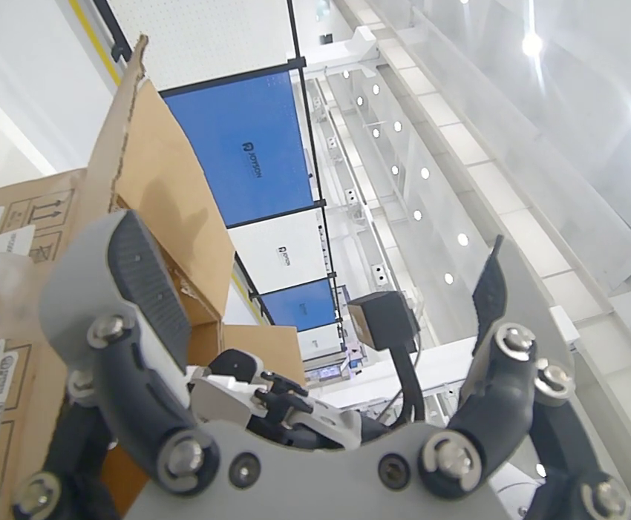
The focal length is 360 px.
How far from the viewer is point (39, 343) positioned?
188 mm

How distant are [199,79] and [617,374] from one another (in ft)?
18.015

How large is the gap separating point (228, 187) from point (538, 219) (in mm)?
4702

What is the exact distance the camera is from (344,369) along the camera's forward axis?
6500 mm

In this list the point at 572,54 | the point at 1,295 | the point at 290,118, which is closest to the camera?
the point at 1,295

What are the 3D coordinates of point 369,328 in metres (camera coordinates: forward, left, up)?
(0.251, -0.038, -0.047)

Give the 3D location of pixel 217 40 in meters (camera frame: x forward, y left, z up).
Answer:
(2.062, 0.613, 1.367)

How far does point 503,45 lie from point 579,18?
129.9 cm

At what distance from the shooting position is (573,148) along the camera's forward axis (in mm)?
4560

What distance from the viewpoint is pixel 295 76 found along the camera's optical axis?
2.331 metres

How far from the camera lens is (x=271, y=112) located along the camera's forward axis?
252.1cm

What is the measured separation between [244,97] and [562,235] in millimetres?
4946

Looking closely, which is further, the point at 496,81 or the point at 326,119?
the point at 326,119

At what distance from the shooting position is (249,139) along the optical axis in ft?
8.788

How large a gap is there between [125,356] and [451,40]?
7.560m

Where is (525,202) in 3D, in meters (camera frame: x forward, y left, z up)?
(5.411, -3.290, 0.885)

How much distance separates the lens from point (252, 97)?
7.882ft

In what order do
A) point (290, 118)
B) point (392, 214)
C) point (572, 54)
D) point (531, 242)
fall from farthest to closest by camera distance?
1. point (392, 214)
2. point (531, 242)
3. point (572, 54)
4. point (290, 118)

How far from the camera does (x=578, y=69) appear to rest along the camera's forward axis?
13.452 ft

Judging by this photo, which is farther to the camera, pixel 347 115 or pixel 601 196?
pixel 347 115

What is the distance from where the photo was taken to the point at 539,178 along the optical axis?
16.917 feet

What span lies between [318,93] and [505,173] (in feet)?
16.164

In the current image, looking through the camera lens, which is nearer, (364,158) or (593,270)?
(593,270)
